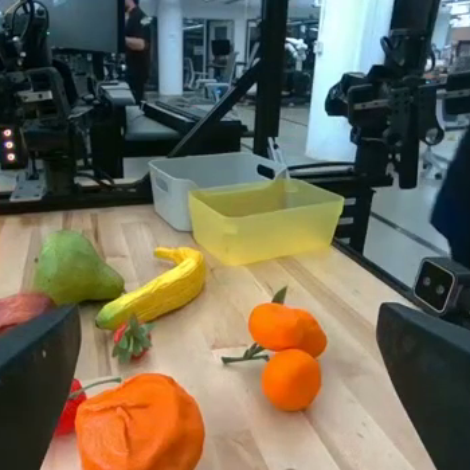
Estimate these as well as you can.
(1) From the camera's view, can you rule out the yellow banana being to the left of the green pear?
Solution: yes
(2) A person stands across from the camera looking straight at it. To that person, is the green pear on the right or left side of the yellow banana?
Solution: right
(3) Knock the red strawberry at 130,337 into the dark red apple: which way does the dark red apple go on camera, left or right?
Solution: left
